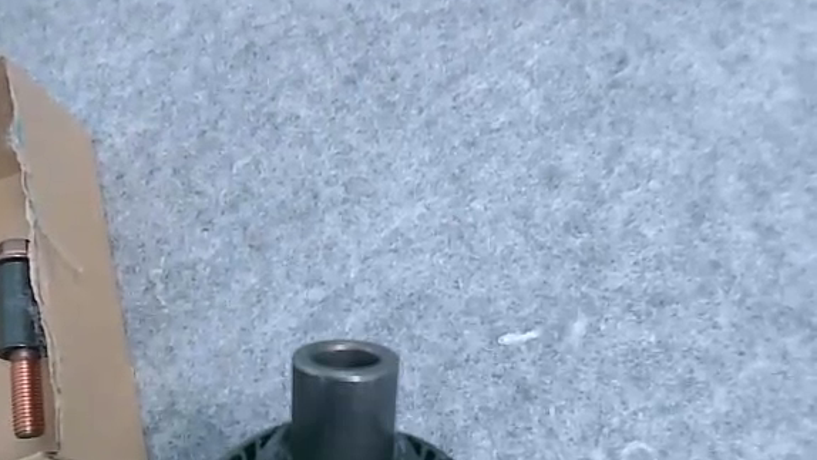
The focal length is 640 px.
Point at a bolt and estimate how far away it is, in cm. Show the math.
Position in the image: (17, 345)
Edges: (7, 240), (28, 437)
Apparent span = sqrt((28 - 7)^2 + (437 - 240)^2) = 198 px
True span ≈ 7.5 cm
Distance = focal length * true span / apparent span = 640 * 7.5 / 198 = 24.2 cm
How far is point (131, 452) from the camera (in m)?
0.216
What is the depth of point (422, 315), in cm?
22.0
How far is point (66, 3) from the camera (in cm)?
30.2
